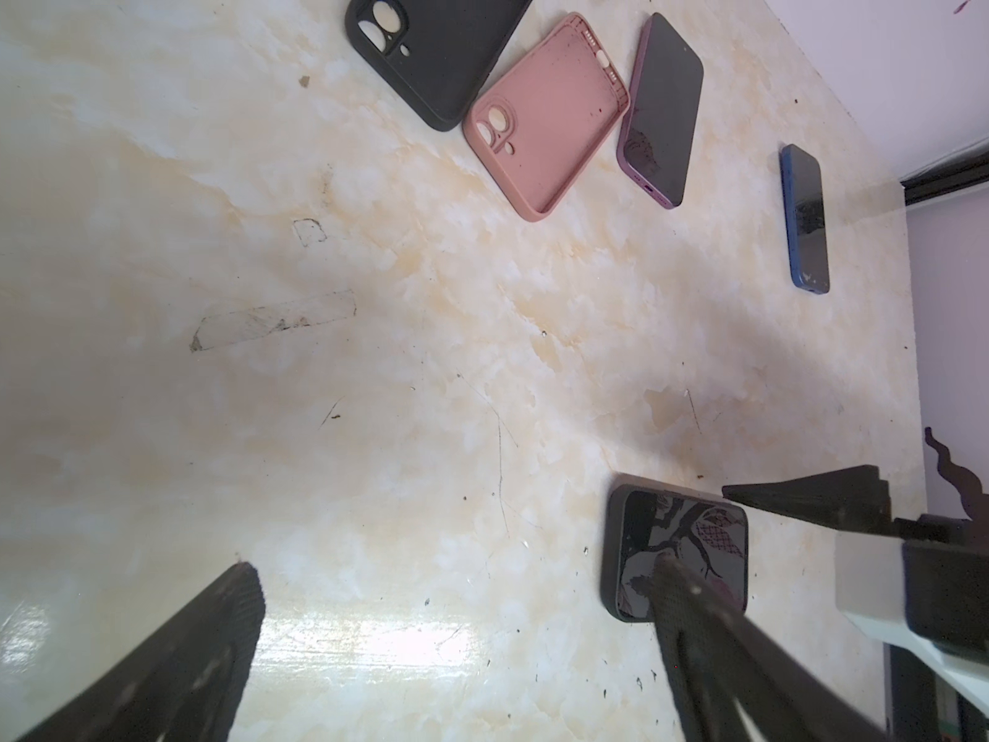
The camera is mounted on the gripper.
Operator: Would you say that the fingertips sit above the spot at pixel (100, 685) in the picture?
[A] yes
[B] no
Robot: A
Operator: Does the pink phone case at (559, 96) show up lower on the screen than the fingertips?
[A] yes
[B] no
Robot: B
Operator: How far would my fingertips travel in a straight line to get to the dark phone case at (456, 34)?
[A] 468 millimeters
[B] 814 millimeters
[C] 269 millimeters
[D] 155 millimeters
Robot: C
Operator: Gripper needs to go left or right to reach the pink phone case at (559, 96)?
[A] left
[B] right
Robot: B
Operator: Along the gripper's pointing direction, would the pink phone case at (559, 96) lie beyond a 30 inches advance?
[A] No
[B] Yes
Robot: A
